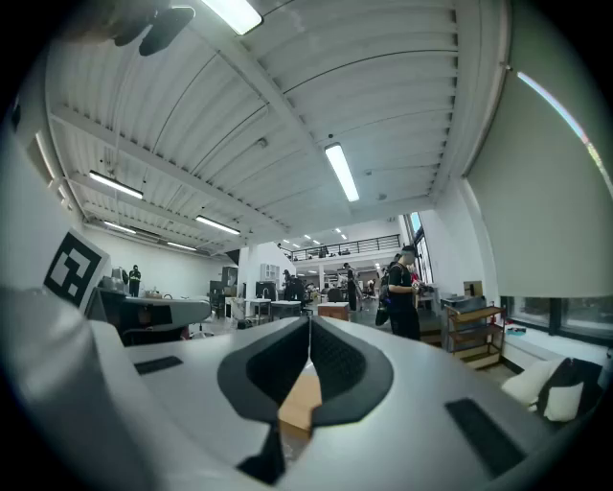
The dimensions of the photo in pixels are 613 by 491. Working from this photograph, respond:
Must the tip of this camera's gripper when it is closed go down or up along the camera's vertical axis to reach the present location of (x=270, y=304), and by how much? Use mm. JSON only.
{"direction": "down", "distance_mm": 1489}

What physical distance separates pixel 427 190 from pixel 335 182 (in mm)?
2014

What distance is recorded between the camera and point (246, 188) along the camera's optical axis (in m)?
2.394

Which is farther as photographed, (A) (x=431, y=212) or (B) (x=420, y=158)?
(A) (x=431, y=212)

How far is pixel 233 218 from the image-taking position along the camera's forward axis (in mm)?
3398

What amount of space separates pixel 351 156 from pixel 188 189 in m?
2.890

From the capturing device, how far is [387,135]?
1.442 meters

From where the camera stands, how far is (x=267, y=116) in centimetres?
123.0

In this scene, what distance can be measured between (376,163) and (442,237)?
214.6cm

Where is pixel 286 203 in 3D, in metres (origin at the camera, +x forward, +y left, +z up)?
(2.966, 0.476, 0.890)

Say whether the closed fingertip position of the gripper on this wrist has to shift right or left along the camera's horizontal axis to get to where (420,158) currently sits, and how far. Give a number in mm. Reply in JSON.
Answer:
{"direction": "right", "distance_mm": 1706}

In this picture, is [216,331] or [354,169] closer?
[354,169]

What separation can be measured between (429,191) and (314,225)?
284.4 cm

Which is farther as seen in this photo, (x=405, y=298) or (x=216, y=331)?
(x=216, y=331)

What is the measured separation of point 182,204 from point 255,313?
11.891ft

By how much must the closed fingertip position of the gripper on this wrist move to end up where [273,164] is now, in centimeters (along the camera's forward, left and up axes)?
(182.0, 52.0, 124.6)

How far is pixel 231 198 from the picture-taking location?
8.434 feet

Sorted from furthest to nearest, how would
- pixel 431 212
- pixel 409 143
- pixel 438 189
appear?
pixel 431 212 → pixel 438 189 → pixel 409 143

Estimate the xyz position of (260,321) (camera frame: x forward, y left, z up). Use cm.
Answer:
(364.5, 137.0, -209.8)

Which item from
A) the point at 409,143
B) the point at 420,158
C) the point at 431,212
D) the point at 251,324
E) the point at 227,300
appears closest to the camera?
the point at 409,143

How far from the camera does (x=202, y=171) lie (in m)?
1.832

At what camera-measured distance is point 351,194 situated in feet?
7.054

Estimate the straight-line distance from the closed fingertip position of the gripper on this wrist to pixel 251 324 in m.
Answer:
4.226

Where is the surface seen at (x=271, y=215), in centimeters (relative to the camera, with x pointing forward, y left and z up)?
(340.2, 91.7, 74.4)

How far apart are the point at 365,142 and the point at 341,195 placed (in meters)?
1.117

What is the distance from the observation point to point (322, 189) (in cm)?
255.1

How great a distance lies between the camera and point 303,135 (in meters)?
1.373
